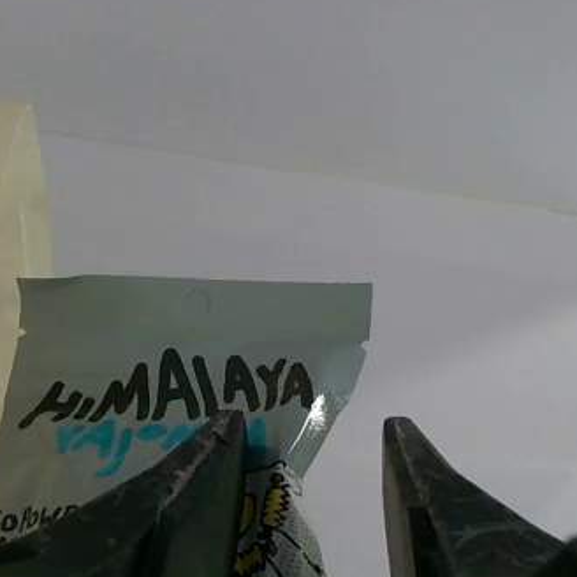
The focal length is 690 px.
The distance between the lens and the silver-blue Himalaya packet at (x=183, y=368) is 6 in.
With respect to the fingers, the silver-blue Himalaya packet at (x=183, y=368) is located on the left.
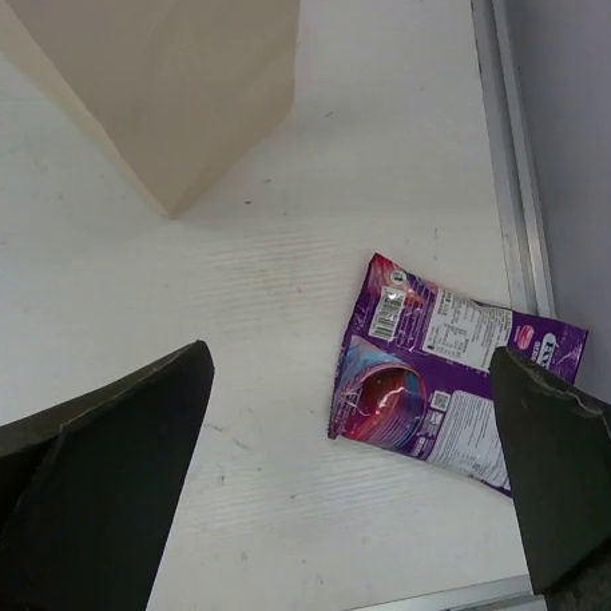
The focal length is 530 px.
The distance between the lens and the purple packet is 14 in.
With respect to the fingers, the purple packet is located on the right.
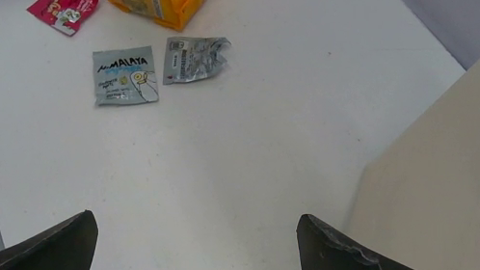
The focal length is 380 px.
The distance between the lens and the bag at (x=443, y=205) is 10 in.
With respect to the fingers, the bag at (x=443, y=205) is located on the right.
